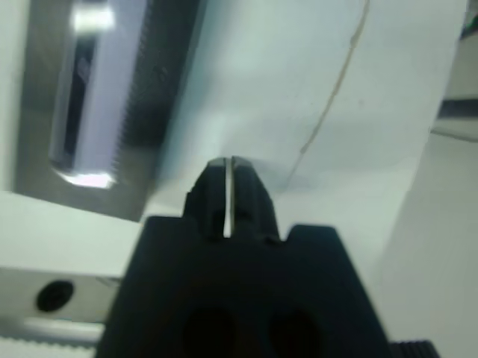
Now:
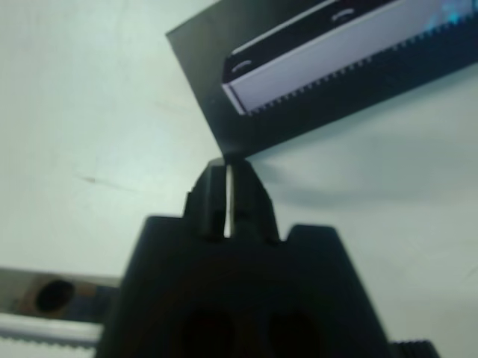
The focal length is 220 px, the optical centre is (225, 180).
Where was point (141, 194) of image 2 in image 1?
out of view
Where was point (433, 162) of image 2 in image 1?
[201, 81]
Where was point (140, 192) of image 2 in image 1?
out of view
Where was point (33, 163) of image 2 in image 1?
out of view
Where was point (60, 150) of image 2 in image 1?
out of view
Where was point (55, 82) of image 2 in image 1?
out of view
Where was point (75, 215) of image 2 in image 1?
out of view
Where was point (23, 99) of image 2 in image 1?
out of view
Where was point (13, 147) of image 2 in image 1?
out of view
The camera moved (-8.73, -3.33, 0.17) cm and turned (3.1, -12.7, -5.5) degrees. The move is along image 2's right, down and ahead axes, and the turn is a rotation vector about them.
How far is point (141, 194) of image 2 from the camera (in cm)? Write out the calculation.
Match in image 1: out of view, so can't triangulate
Depth by eye ≈ 13.0 cm
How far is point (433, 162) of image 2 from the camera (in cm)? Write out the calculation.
Match in image 1: (201, 81)
Lens distortion: small
Corrected for the turn = (201, 81) rotated by (-3.1, 12.7, 5.5) degrees = (259, 95)
Shift in x = 259 - 433 = -174 px
Pixels from centre = 259 - 225 = 34 px
Depth = (focal length × move right - pixels from centre × move ahead) / shift = (220 × (-8.73) - 34 × 0.17) / (-174) = (-1920.6 - 5.78) / (-174) = -1926.38 / (-174) = 11.1 cm
